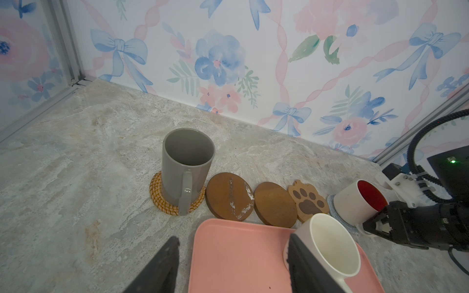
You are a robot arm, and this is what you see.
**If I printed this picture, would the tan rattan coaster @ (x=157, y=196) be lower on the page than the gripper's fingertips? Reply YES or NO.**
NO

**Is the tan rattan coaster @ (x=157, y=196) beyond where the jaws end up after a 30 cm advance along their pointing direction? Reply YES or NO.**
NO

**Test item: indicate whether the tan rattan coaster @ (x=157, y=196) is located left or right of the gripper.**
left

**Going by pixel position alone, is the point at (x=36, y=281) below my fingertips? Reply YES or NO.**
YES

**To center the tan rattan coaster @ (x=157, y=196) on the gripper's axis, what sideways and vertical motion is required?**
left 13.4 cm, then down 12.2 cm

